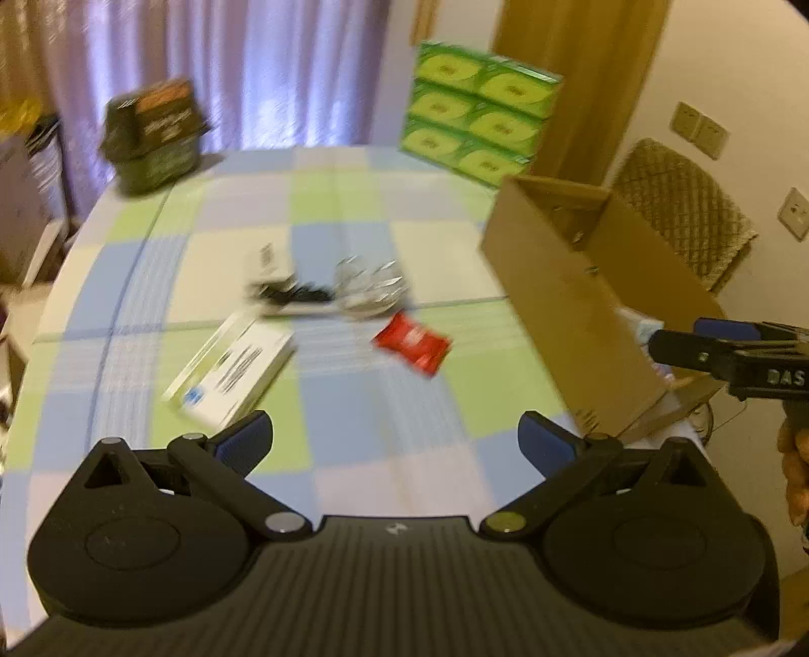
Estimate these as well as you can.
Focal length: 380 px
Determine the physical width of the red packet. Give it in mm. No need to be exact. Number only.
Answer: 40
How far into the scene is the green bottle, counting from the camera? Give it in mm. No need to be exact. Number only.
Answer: green bottle not visible
